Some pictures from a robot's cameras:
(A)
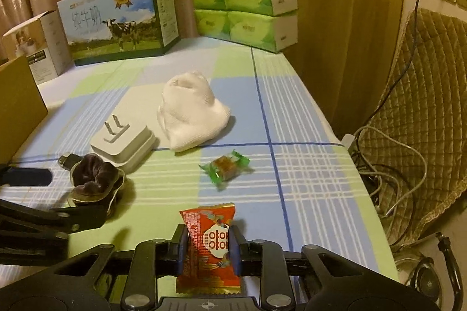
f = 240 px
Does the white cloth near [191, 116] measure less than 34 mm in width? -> No
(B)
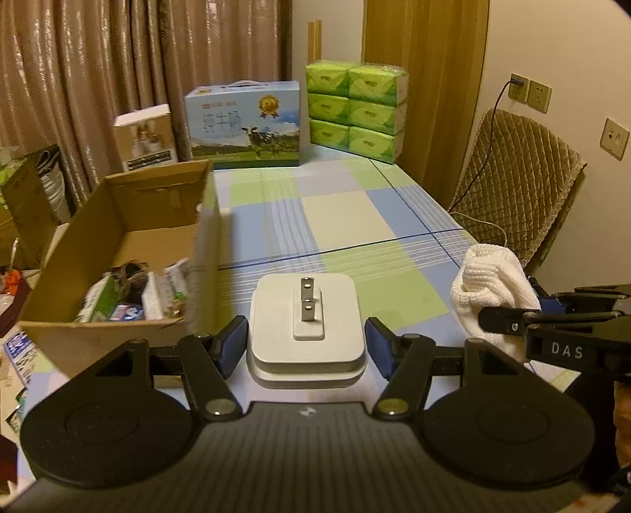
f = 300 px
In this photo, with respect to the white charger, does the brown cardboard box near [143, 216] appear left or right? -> Left
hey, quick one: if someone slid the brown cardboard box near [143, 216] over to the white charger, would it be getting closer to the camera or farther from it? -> Closer
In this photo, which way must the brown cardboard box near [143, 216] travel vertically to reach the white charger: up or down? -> Down
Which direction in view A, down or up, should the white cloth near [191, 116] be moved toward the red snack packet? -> Down
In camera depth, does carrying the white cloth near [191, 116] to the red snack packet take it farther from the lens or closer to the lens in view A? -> Closer
